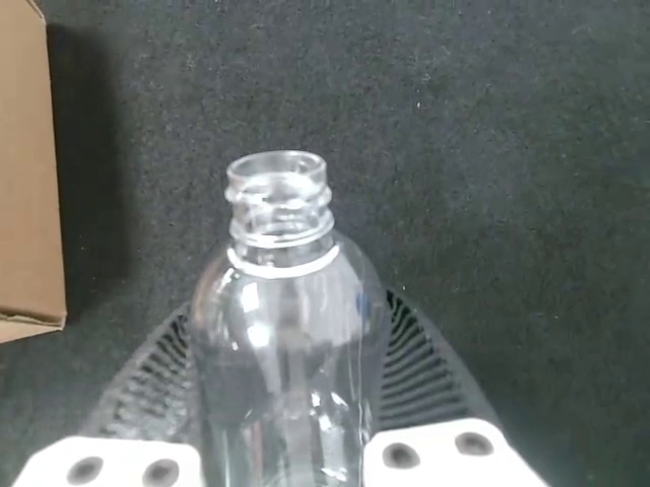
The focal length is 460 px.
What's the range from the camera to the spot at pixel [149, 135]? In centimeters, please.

roughly 19.8 cm

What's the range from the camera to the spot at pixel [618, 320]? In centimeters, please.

roughly 16.5 cm

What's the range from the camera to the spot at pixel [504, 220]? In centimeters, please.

roughly 17.7 cm

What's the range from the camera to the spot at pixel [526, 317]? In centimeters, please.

roughly 16.7 cm

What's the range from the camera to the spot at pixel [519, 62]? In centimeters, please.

roughly 19.4 cm

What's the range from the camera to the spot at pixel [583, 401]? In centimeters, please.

roughly 15.8 cm

